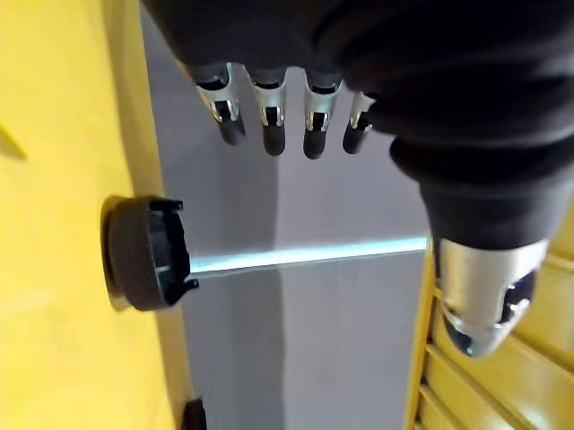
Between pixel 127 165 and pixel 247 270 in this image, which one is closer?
pixel 127 165

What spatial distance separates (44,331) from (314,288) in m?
0.863

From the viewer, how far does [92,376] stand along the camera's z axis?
0.772 ft

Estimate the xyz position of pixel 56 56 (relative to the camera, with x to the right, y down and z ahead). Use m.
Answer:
(-0.187, -0.137, 0.218)

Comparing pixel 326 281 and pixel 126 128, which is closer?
pixel 126 128

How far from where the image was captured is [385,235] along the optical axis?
1014mm

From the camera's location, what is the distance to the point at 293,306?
0.998 meters

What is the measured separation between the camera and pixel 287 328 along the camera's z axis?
1.010 metres

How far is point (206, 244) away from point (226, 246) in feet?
0.200

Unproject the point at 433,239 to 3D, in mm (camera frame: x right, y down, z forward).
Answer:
(38, 2, 77)

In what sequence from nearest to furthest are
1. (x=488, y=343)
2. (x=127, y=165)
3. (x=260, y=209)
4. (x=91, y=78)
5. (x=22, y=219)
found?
(x=488, y=343) → (x=22, y=219) → (x=91, y=78) → (x=127, y=165) → (x=260, y=209)

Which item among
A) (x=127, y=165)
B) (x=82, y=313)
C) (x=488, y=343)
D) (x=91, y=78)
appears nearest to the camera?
(x=488, y=343)

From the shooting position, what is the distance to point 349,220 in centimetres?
97.3

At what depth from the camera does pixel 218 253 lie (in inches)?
35.45

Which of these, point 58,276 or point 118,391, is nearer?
point 58,276

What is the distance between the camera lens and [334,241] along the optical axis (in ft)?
3.211

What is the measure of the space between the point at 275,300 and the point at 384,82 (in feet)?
3.167

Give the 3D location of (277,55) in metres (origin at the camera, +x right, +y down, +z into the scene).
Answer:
(-0.004, -0.043, 0.068)

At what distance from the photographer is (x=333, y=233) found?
0.970 m

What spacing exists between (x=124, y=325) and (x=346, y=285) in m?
0.817

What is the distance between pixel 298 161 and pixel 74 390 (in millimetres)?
780

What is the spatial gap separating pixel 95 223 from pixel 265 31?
26.7 cm

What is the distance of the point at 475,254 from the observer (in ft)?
0.216
